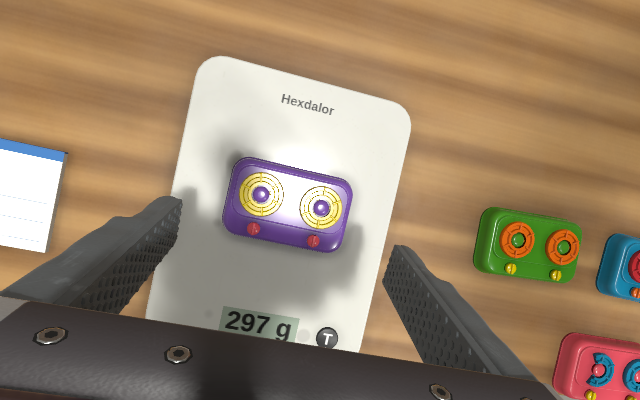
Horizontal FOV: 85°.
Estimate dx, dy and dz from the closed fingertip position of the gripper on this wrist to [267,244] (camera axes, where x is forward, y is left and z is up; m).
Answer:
(0.087, 0.024, -0.012)

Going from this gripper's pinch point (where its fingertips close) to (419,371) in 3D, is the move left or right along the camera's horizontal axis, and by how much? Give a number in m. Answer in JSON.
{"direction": "right", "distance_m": 0.038}

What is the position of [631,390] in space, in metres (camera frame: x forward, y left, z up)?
(0.323, -0.287, -0.175)

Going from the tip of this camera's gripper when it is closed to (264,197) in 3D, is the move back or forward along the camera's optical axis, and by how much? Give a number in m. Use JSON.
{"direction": "forward", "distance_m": 0.063}

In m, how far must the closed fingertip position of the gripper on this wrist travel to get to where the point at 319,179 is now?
0.084

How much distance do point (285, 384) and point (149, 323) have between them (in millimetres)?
29

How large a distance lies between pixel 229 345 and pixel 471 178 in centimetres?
28.9

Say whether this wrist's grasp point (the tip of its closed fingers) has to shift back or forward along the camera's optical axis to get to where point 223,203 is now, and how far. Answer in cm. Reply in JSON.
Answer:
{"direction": "forward", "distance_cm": 8.0}

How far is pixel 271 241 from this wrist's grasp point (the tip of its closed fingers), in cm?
7.6

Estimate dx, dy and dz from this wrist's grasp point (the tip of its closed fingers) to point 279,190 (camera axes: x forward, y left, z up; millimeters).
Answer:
(65, 12, 29)

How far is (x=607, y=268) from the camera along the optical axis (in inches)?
12.82

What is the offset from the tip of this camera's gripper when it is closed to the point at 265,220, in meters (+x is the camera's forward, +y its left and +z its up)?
(0.068, 0.023, 0.008)

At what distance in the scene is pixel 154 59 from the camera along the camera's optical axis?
10.51 inches

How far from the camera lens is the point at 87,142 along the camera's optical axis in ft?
0.868

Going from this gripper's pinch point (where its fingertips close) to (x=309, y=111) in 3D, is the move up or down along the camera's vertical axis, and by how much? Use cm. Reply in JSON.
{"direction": "up", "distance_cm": 9.0}

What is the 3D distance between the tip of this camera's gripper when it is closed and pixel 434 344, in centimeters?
8.6

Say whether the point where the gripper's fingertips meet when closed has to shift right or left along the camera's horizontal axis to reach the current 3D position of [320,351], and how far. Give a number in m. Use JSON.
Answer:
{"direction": "right", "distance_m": 0.017}

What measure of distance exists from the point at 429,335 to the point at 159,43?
0.272 metres

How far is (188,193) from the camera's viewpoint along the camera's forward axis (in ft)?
0.852

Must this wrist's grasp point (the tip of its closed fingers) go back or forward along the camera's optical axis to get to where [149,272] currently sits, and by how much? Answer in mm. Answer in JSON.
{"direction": "back", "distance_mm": 40}
